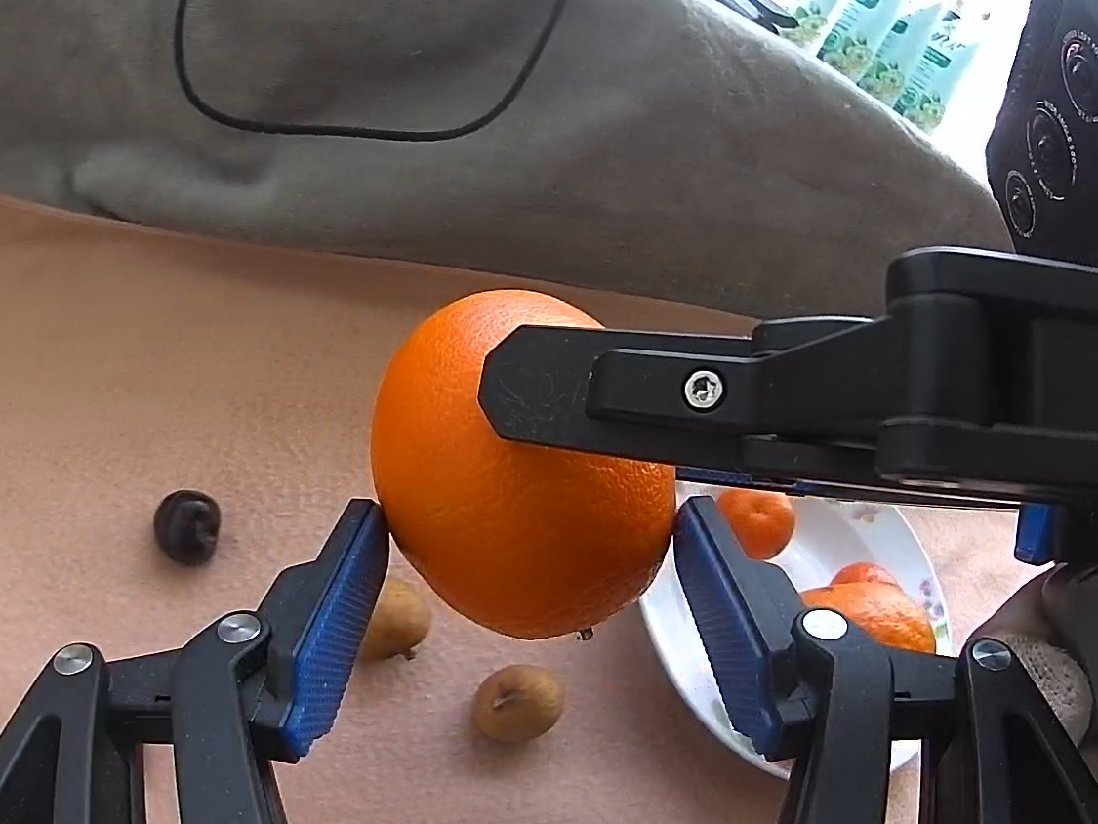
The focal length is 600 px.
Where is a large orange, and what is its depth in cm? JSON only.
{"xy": [535, 539], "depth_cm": 9.7}
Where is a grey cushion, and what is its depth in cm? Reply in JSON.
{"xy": [671, 155], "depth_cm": 28.4}
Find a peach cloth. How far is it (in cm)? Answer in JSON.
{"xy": [63, 393], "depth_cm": 18.5}
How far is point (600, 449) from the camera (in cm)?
8.5
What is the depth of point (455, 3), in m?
0.224
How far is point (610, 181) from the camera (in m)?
0.284
